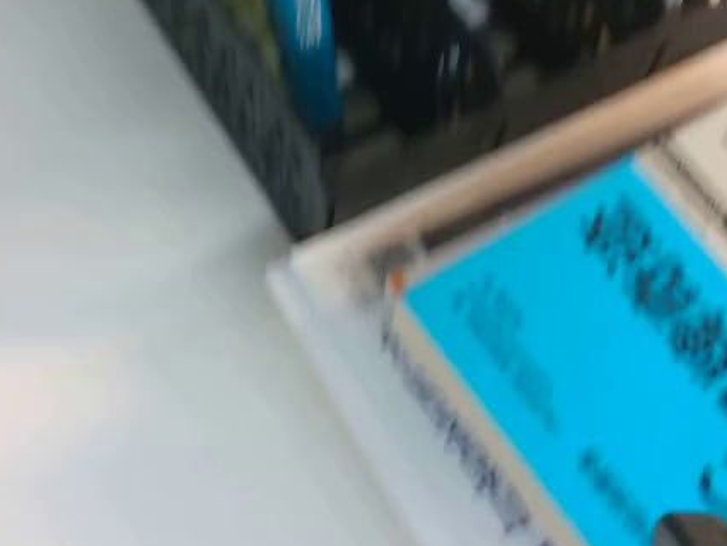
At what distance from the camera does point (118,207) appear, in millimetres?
Approx. 498 mm

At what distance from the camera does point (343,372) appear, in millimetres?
Approx. 413 mm

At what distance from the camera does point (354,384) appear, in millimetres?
Approx. 409 mm

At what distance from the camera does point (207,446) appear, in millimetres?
Approx. 442 mm

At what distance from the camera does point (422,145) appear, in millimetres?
Approx. 413 mm

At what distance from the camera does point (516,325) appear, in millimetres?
Approx. 372 mm

